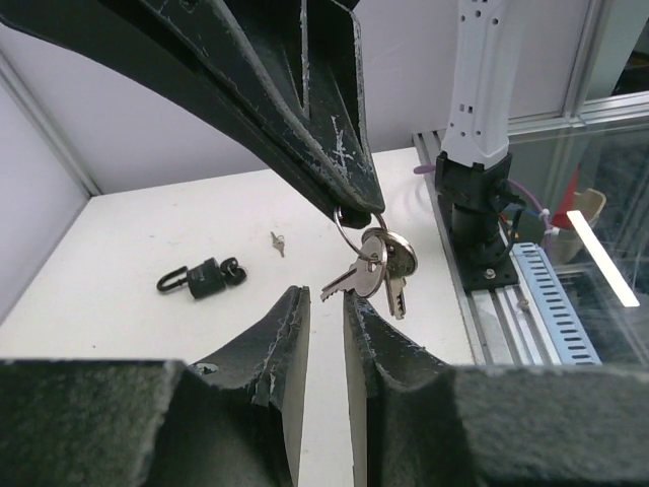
<question>Estimate the camera's range to the key seen at x=363, y=278. Round it.</question>
<answer>0.13 m</answer>
<question>Is the tool tip left of the key seen at x=363, y=278? Yes or no?</question>
<answer>yes</answer>
